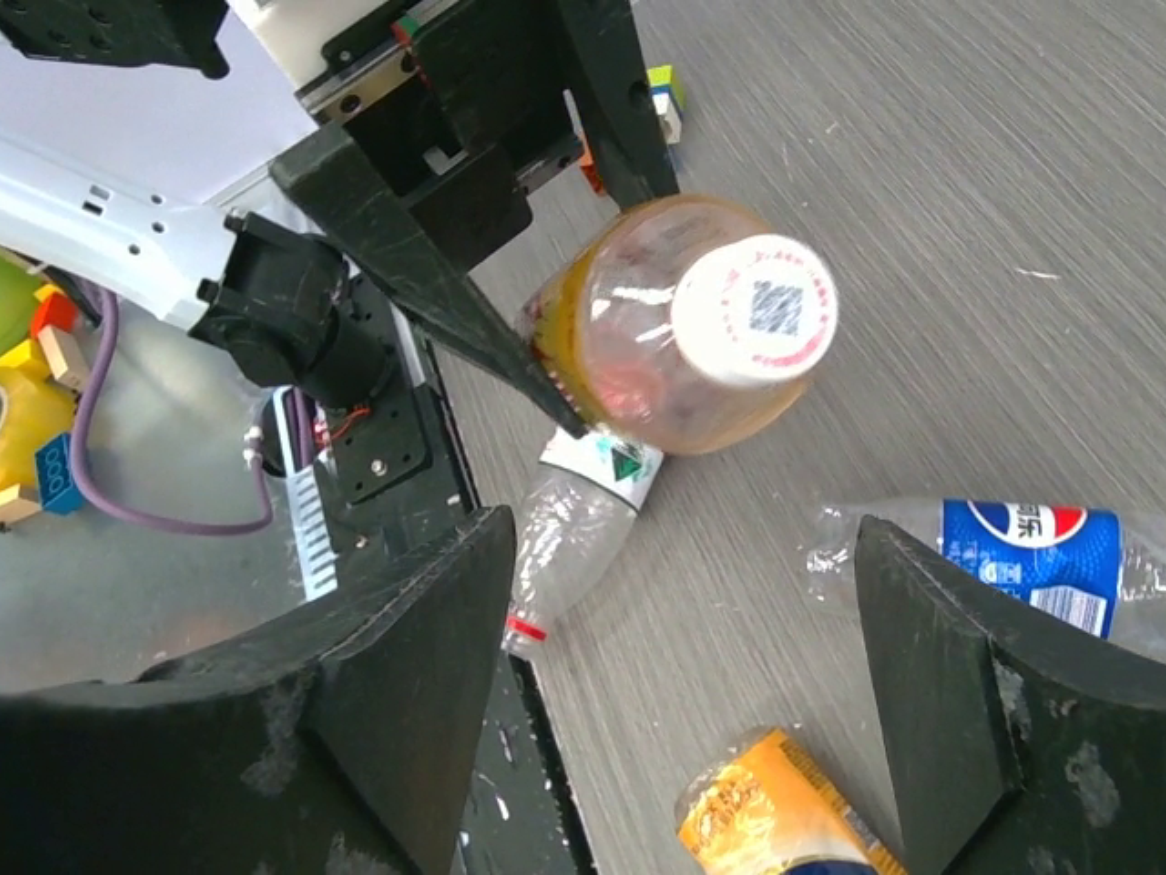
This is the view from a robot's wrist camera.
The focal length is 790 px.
With the gripper camera view in mind, would the white cap seen at (751, 308) be wider than 0.02 metres? Answer yes or no. -> yes
is the white cap seen at (751, 308) closer to the camera than the Pepsi bottle seen at (1159, 584) or farther? one word please -> closer
Taking the white cap seen at (751, 308) as the fixed target, in which direction, right or left, must the Pepsi bottle seen at (1159, 584) travel within the frame? -> left
The Pepsi bottle seen at (1159, 584) remains still. In the picture, must the white cap seen at (751, 308) travel down or up to get to it? -> down
